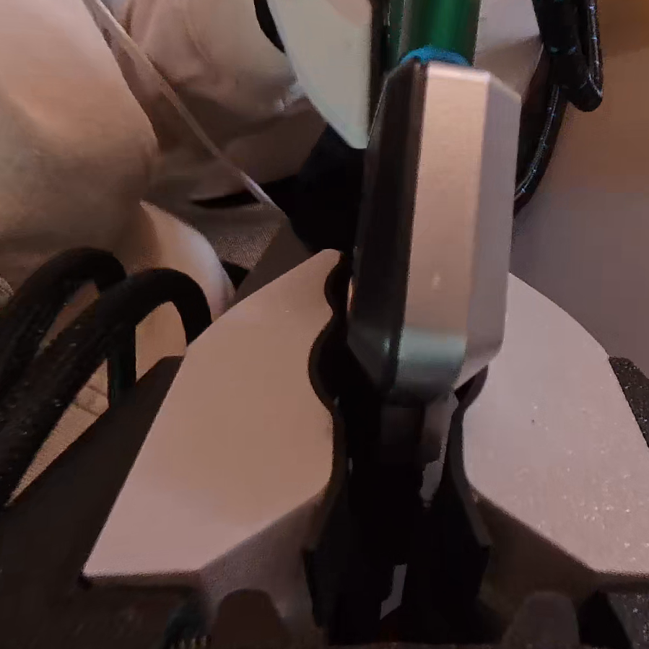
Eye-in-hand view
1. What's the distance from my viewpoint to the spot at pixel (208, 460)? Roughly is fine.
0.08 m
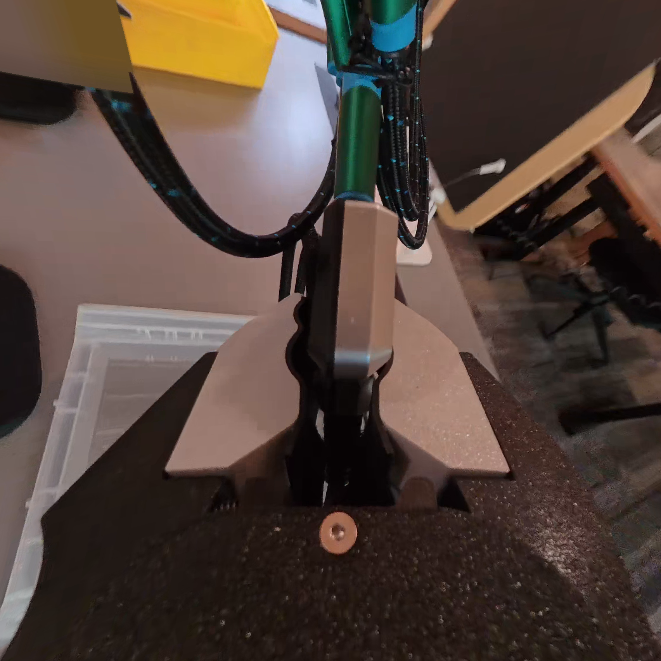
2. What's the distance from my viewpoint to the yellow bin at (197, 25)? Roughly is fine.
0.50 m
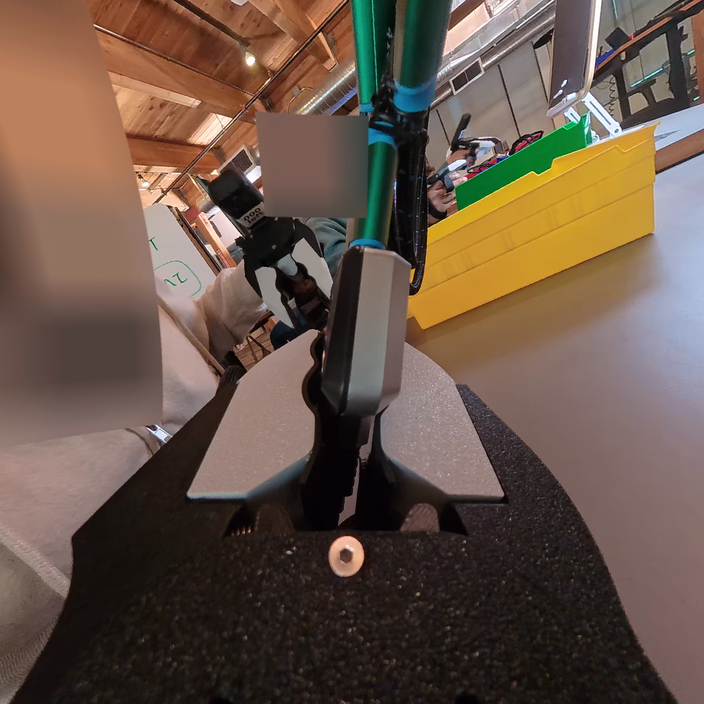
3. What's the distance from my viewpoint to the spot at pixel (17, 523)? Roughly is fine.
0.17 m
